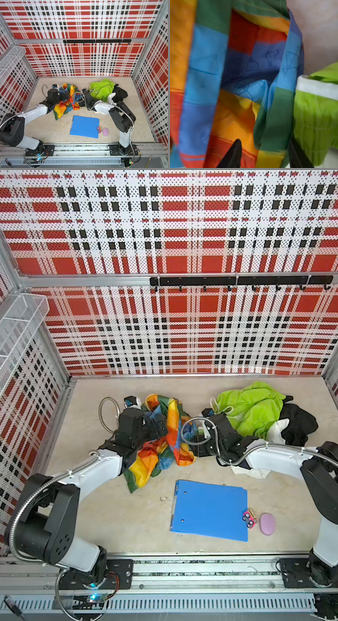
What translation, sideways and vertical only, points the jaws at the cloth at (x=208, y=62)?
Left by 4.3 centimeters / up by 6.1 centimeters.
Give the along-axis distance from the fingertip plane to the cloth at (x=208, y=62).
2.2 centimeters.
